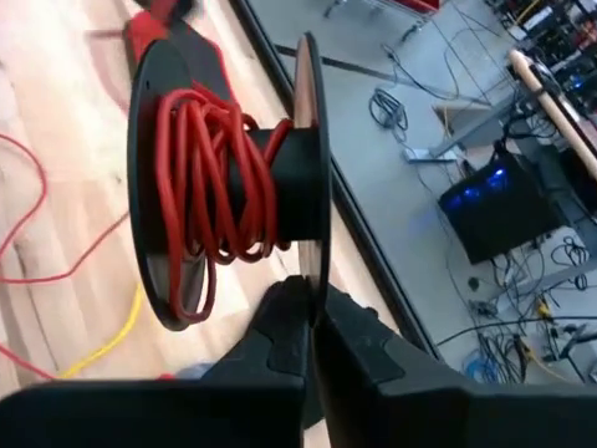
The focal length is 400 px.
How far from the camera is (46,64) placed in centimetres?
33.6

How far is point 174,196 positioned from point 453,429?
0.252 feet

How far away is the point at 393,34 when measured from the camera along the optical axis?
3.524 m

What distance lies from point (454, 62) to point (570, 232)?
2443 millimetres

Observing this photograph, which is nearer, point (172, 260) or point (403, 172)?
point (172, 260)

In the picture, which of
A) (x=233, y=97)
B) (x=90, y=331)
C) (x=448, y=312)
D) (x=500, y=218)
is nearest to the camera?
(x=90, y=331)

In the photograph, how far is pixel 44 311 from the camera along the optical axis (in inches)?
9.73

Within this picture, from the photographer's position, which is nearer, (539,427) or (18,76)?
(539,427)

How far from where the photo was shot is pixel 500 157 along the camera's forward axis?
2.386m

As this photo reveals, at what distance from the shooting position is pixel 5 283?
241mm

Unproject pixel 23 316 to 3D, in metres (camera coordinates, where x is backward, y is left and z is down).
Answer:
(-0.239, 0.172, 0.058)

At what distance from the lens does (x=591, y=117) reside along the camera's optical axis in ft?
8.415

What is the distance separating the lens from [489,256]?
240.6 cm

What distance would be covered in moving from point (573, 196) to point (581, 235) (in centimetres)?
22.6

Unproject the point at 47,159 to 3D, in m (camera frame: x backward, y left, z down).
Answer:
(-0.297, 0.193, -0.049)

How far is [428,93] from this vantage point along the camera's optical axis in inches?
134.31

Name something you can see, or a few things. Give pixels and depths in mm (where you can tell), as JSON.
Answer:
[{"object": "black reel", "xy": [234, 187], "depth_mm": 101}, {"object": "red cord", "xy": [210, 176]}]

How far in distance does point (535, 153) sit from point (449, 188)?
0.540 meters
